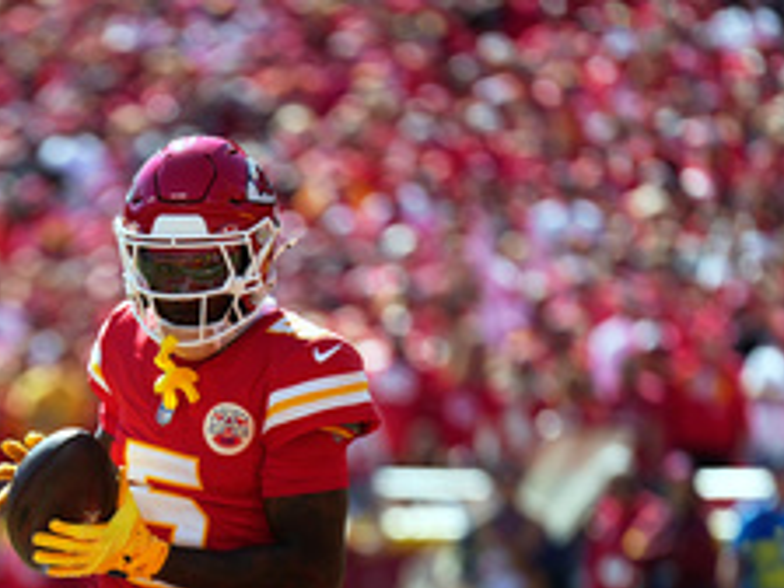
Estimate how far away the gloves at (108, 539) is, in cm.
1565.0
